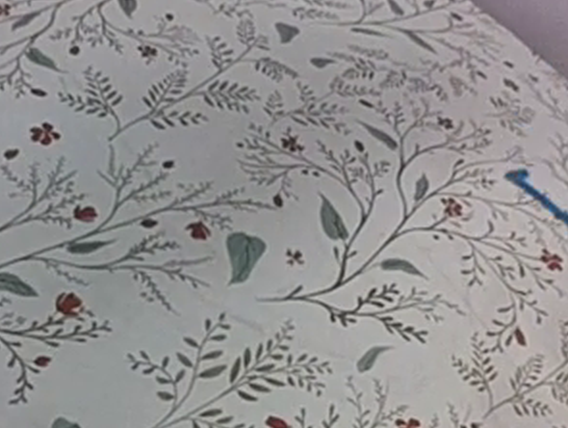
Assess if pixel (49, 396) is at a larger distance from the camera than pixel (422, 135). Reply YES or NO. NO
Tell me whether pixel (149, 247) is closer to the camera than pixel (154, 4). Reply YES or NO. YES
Can you tell if pixel (380, 2) is closer to the camera than pixel (210, 407)? Reply YES or NO. NO
Taking 1 meter as the threshold, is pixel (441, 60) beyond it from the camera? Reply YES or NO. NO
how far apart pixel (49, 396) and pixel (441, 60)
[m] about 0.422 meters
